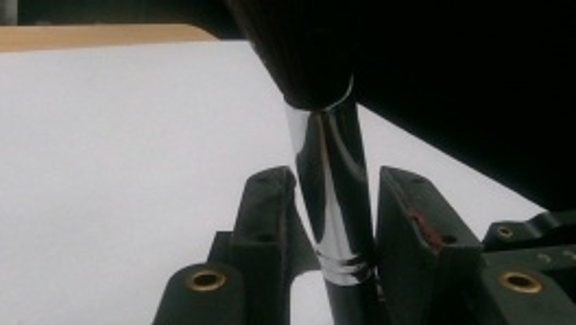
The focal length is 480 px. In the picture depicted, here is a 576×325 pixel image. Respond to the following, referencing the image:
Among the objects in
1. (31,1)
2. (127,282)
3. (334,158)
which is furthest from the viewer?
(31,1)

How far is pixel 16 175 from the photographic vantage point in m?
0.27

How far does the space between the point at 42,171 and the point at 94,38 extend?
281 millimetres

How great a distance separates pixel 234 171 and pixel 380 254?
0.829 ft

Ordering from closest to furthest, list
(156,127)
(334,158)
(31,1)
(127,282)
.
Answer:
(334,158)
(127,282)
(156,127)
(31,1)

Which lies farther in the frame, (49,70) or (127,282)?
(49,70)

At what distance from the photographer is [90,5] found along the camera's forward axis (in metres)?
2.12

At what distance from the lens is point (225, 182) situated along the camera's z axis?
0.34 m

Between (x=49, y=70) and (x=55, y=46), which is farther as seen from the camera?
(x=55, y=46)

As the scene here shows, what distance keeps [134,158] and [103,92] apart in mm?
93

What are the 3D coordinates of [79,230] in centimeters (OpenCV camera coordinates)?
(-11.1, 3.6, 25.0)

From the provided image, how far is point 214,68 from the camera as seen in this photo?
1.669 feet

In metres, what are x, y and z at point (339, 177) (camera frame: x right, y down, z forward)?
(0.010, 0.003, 0.088)

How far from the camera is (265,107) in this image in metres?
0.47

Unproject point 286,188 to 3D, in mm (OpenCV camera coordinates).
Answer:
(0, 5, 94)

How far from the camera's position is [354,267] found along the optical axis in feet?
0.33

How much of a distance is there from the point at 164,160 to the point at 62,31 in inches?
10.48

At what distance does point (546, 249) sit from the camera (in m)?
0.15

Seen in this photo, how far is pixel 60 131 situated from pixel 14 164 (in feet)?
0.16

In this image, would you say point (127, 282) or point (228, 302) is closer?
point (228, 302)

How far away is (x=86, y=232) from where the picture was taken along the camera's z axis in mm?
251

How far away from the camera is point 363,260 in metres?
0.10

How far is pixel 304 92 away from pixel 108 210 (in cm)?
22.2
